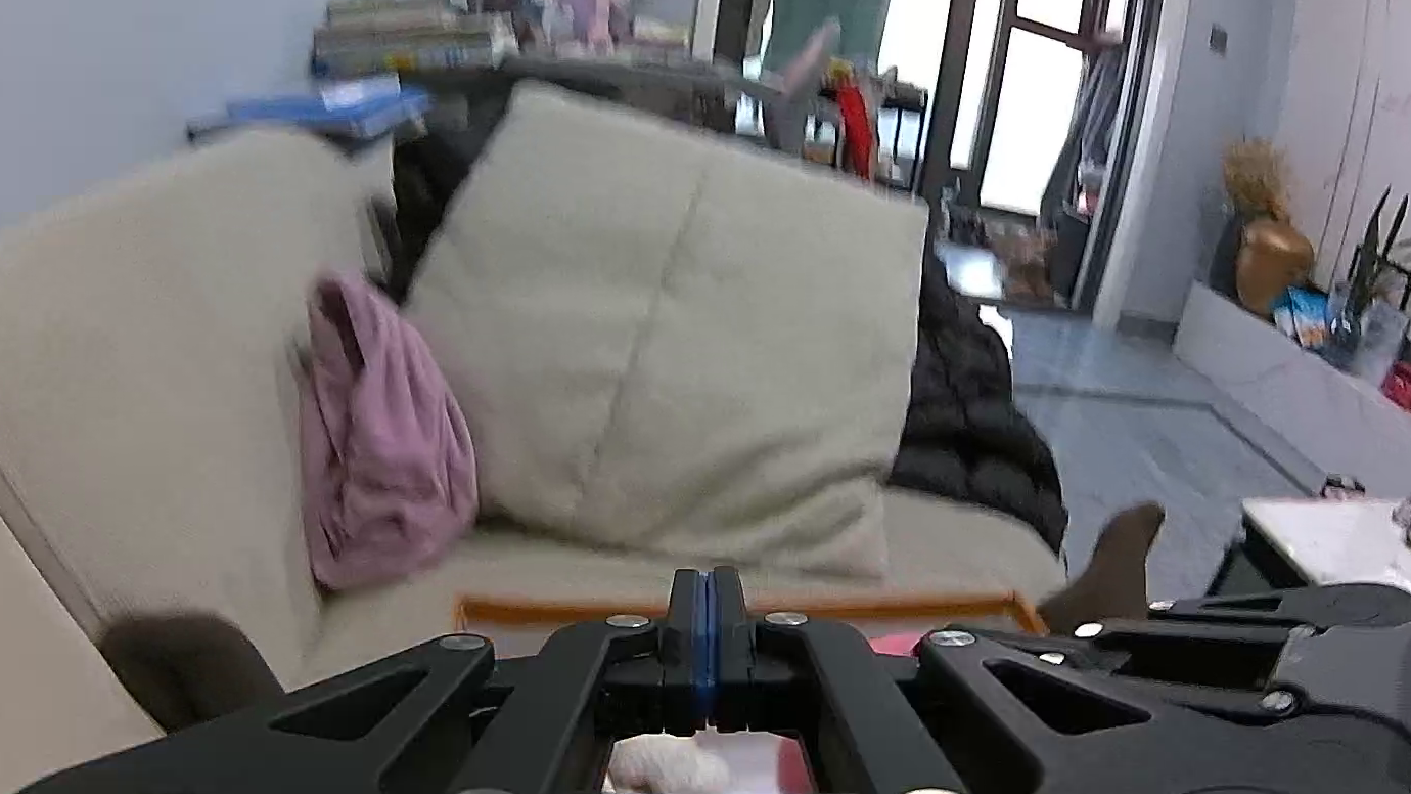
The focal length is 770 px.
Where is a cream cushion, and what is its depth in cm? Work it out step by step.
Pixel: (667, 336)
Edge pixels: (417, 277), (907, 406)
Apparent span = sqrt((907 - 417)**2 + (406 - 277)**2) = 507 px
True span ~ 43.1 cm
Depth = focal length * true span / apparent span = 770 * 43.1 / 507 = 65.5 cm
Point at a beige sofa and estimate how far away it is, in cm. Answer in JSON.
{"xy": [145, 336], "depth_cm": 37.5}
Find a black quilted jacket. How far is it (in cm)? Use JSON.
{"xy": [984, 428], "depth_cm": 73.9}
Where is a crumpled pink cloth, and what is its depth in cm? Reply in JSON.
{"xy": [380, 438], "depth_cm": 48.4}
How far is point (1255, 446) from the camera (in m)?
2.020
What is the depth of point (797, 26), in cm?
296.9
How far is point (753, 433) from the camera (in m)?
0.576
